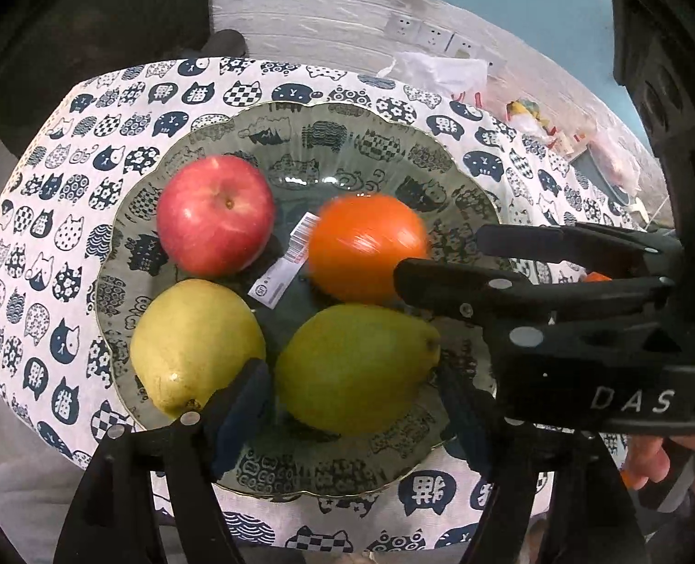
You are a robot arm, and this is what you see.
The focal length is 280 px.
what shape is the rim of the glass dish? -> It's roughly round with a wavy, scalloped edge.
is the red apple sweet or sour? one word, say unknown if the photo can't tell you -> Unknown
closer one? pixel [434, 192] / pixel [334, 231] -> Pixel [334, 231].
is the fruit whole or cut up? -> all whole
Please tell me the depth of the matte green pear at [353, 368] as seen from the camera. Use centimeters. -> 9.5 cm.
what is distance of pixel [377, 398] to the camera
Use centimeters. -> 9.5 cm.
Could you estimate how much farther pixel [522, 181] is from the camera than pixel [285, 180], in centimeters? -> 3.1 cm.
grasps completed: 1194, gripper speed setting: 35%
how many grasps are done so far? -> 1194 grasps
